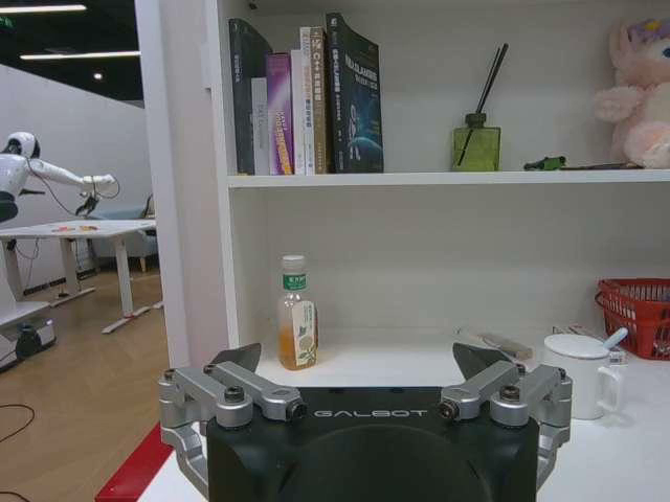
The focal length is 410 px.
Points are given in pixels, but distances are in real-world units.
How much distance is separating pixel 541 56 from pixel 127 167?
571.2 cm

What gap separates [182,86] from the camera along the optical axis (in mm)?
888

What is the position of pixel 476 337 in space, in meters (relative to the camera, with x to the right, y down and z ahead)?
(0.285, 0.164, 0.842)

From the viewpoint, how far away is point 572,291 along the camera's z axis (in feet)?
2.941

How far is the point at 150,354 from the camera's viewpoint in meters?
2.662

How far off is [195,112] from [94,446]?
158.4cm

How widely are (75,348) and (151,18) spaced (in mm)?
2606

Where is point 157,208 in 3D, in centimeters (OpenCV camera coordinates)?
(-34.7, -9.4, 78.9)

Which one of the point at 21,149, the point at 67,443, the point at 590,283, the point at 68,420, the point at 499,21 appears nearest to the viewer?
the point at 499,21

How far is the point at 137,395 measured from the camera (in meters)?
2.141

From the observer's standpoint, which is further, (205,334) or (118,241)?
(118,241)

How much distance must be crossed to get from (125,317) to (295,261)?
3138 millimetres

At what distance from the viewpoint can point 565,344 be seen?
594mm

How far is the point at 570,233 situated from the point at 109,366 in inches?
101.58

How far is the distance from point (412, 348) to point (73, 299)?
13.440 ft

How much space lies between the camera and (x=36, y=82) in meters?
3.529

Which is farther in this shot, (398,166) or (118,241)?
(118,241)

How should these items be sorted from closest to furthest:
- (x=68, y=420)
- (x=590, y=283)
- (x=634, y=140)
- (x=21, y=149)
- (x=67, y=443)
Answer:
(x=634, y=140)
(x=590, y=283)
(x=67, y=443)
(x=68, y=420)
(x=21, y=149)

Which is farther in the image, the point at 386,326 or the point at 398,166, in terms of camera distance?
the point at 386,326

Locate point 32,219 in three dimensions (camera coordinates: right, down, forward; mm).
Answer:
(-3042, -385, 4060)

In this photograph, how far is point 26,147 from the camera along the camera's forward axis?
9.120 ft

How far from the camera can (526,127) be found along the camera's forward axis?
0.841 m

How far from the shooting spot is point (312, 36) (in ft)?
2.162
